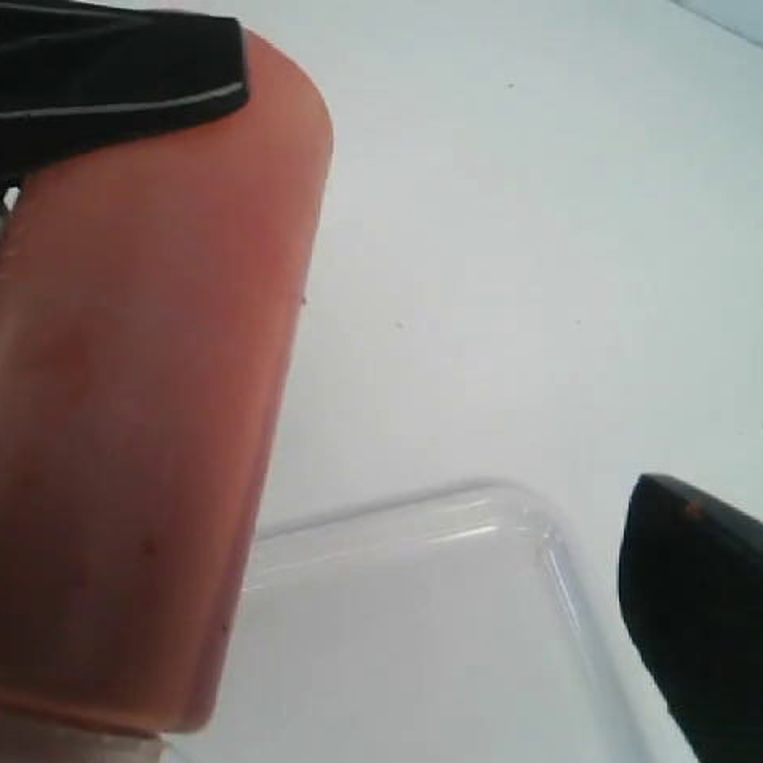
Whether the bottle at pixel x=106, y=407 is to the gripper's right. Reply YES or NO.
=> NO
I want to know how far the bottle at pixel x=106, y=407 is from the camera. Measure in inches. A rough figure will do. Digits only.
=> 5
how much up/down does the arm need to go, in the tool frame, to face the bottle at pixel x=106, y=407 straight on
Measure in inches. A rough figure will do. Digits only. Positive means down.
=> -1
